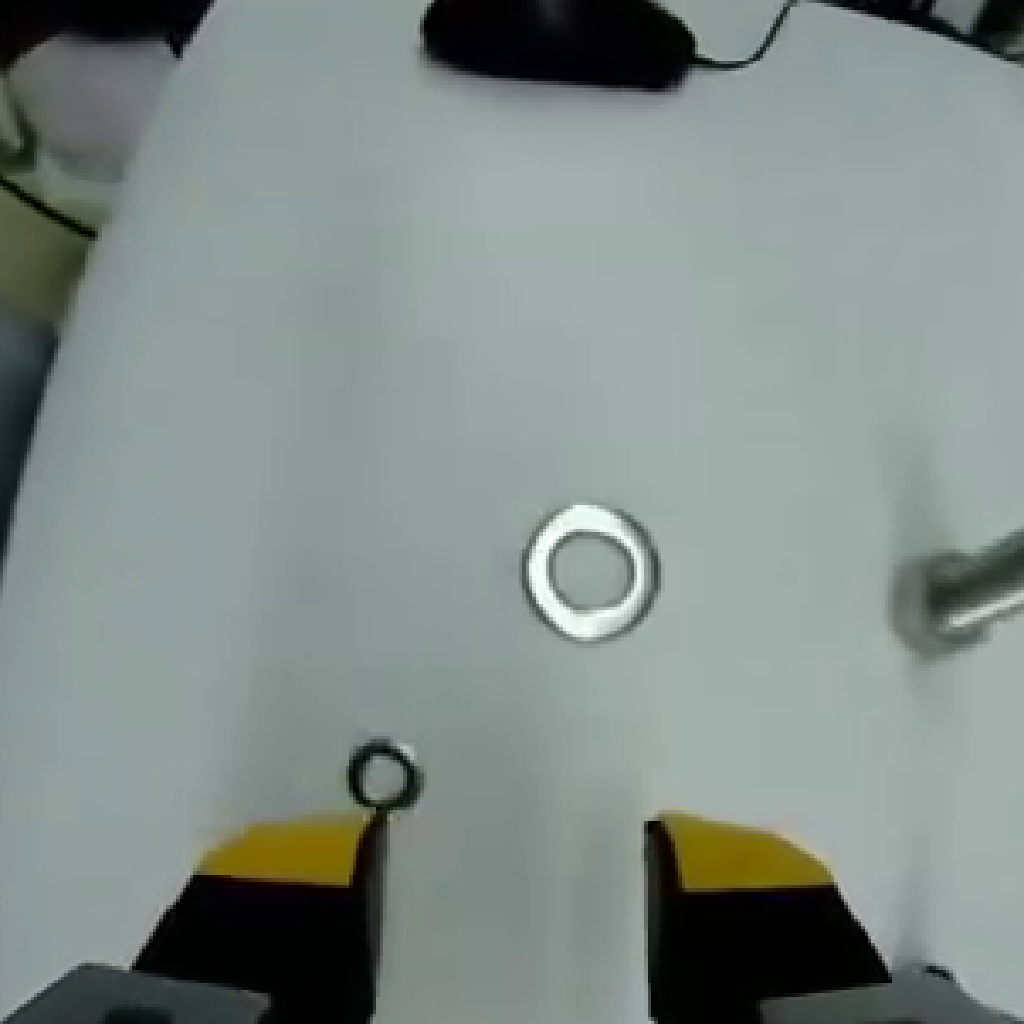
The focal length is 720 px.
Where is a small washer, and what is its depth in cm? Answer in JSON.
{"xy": [574, 622], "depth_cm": 17.9}
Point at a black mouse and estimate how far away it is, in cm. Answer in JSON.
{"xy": [544, 22], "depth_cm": 22.9}
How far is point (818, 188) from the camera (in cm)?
22.9
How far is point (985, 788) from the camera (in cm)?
16.0
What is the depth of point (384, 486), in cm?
19.3
